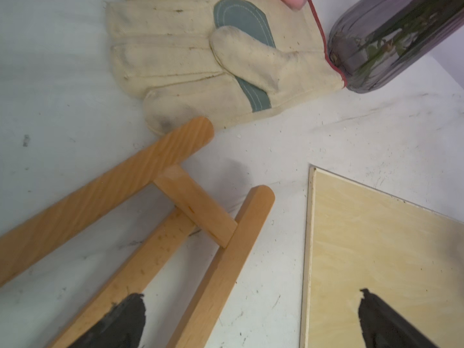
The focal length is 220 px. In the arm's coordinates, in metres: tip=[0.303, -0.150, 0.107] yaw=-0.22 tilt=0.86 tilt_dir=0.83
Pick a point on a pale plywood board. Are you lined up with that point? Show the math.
Pale plywood board: pixel (382, 245)
Where the gripper would land if lowered vertically: (211, 283)
Offset right in the picture ≈ 0.235 m
Offset up in the picture ≈ 0.021 m
Picture right, in the arm's axes = (cos(yaw), sin(yaw)) = (cos(-0.22), sin(-0.22)) = (0.976, -0.218)
Picture up, in the arm's axes = (-sin(yaw), cos(yaw)) = (0.218, 0.976)
Move = offset right * picture right + offset up * picture up = 0.235 * (0.976, -0.218) + 0.021 * (0.218, 0.976) = (0.234, -0.031) m
New position = tip + move = (0.303, -0.150) + (0.234, -0.031) = (0.537, -0.181) m
Length of the move = sqrt(0.234^2 + (-0.031)^2) = 0.236 m
Lined up (within 0.02 m)? 0.236 >= 0.02, so no
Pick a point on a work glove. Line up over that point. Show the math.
Work glove: pixel (219, 55)
Where the gripper would land if lowered vertically: (211, 283)
Offset right in the picture ≈ -0.001 m
Offset up in the picture ≈ 0.175 m
Picture right, in the arm's axes = (cos(yaw), sin(yaw)) = (cos(-0.22), sin(-0.22)) = (0.976, -0.218)
Picture up, in the arm's axes = (-sin(yaw), cos(yaw)) = (0.218, 0.976)
Move = offset right * picture right + offset up * picture up = -0.001 * (0.976, -0.218) + 0.175 * (0.218, 0.976) = (0.037, 0.171) m
New position = tip + move = (0.303, -0.150) + (0.037, 0.171) = (0.340, 0.021) m
Length of the move = sqrt(0.037^2 + 0.171^2) = 0.175 m
Lined up before moving (within 0.02 m)? 0.175 >= 0.02, so no
